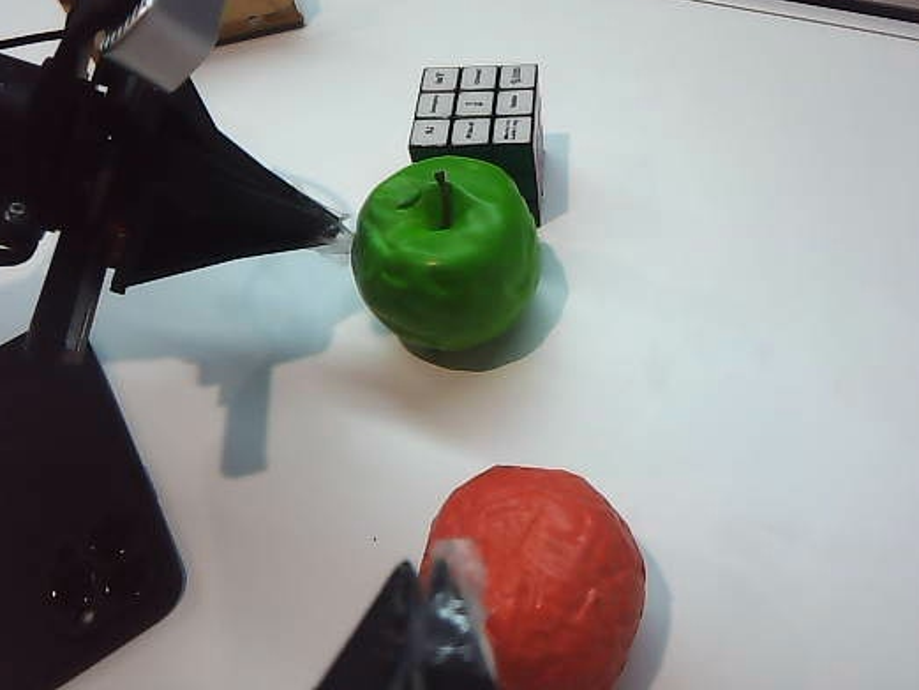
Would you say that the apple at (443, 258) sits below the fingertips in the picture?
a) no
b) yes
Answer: a
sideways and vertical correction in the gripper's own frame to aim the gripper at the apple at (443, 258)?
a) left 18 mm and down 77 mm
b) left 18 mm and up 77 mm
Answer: a
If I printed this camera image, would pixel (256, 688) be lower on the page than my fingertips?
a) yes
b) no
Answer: a
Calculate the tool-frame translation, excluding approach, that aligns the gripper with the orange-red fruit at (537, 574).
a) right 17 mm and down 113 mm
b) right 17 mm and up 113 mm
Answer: a
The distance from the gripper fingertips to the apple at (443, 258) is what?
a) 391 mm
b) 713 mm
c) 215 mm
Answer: c
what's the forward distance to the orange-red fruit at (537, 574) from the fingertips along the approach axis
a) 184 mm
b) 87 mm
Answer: b
